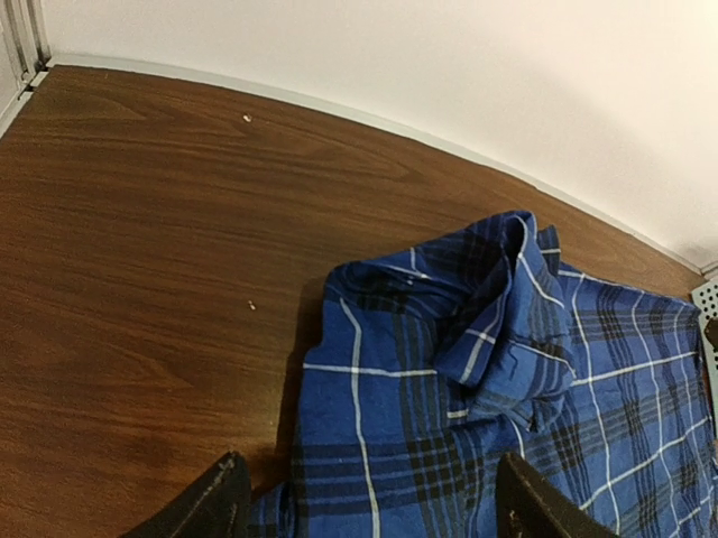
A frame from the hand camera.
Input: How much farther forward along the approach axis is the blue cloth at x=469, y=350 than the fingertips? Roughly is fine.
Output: ~12 centimeters
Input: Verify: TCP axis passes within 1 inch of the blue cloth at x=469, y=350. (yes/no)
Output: no
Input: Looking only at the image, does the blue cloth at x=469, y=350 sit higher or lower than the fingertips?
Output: higher
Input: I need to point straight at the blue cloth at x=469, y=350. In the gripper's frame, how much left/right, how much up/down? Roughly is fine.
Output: 6 centimeters to the right and 4 centimeters down
